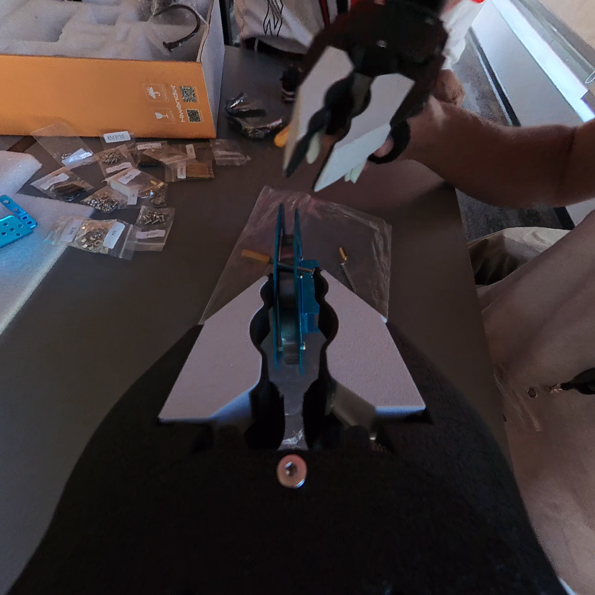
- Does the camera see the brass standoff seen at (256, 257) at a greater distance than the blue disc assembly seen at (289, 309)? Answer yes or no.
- Yes
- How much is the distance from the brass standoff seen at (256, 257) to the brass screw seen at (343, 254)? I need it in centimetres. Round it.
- Roughly 10 cm.
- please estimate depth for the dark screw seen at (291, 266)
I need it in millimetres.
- It's 139 mm away.
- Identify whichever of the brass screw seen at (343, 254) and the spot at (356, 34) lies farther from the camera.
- The brass screw seen at (343, 254) sits farther back.
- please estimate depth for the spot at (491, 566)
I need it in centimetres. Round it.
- The depth is 4 cm.
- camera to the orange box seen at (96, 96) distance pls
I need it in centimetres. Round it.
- Looks like 31 cm.
